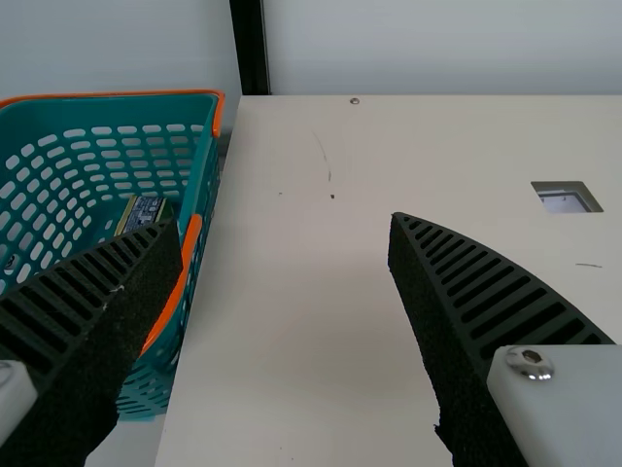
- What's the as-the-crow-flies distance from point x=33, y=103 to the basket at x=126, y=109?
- 10.0 centimetres.
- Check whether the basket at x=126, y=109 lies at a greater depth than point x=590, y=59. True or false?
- False.
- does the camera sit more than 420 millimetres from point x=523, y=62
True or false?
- True.
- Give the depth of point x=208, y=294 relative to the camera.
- 34.0 centimetres.
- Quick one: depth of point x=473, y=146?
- 48.5 centimetres.
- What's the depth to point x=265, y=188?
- 43.4 centimetres.
